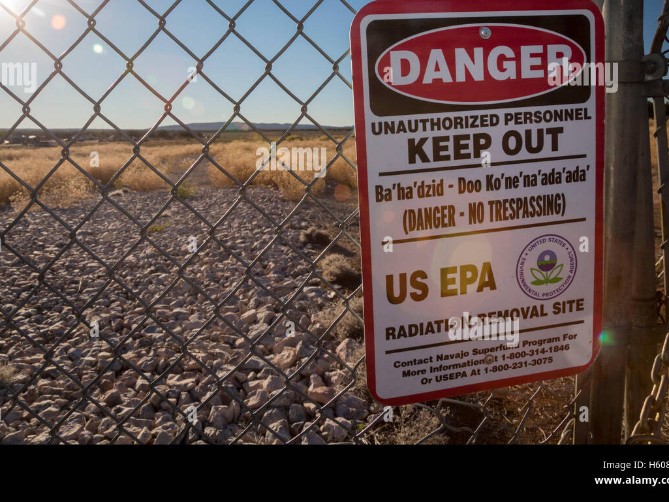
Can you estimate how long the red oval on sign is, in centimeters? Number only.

23.9

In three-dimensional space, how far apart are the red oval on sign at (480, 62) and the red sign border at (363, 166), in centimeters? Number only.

18.2

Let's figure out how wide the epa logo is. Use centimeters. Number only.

8.1

